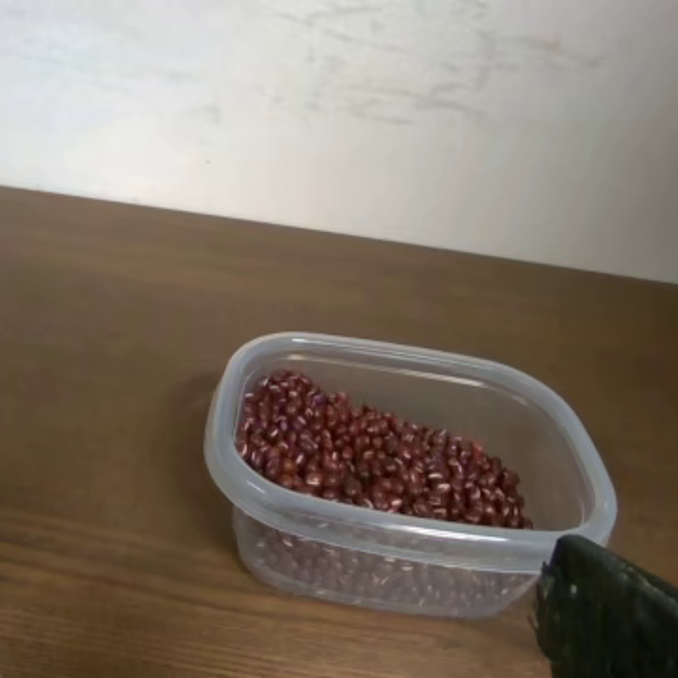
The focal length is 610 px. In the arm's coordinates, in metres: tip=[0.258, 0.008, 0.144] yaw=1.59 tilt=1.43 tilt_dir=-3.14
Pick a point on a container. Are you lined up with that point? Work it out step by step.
Container: at (334, 552)
Spot straight below the gripper: below the picture
Gap right in the picture ≈ 0.041 m
Gap up in the picture ≈ 0.090 m
Picture right, in the arm's axes = (cos(yaw), sin(yaw)) = (cos(1.59), sin(1.59)) = (-0.019, 1.000)
Picture up, in the arm's axes = (-sin(yaw), cos(yaw)) = (-1.000, -0.019)
Move = gap right × picture right + gap up × picture up = 0.041 × (-0.019, 1.000) + 0.090 × (-1.000, -0.019) = (-0.091, 0.039) m
New position = tip + move = (0.258, 0.008) + (-0.091, 0.039) = (0.167, 0.047) m
Length of the move = √((-0.091)² + 0.039²) = 0.099 m
Lined up (within 0.02 m)? 0.099 ≥ 0.02, so no
